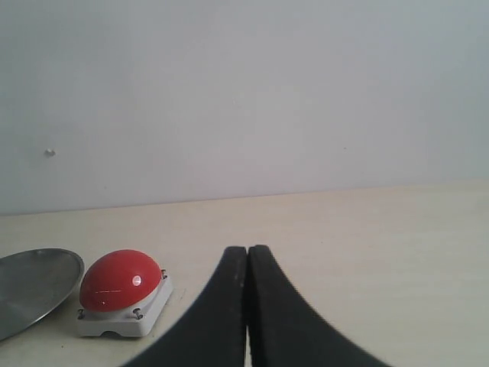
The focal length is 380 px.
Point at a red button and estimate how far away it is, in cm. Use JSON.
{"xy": [121, 279], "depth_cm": 41.0}
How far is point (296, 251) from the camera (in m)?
0.522
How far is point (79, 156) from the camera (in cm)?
71.4
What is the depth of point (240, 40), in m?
0.608
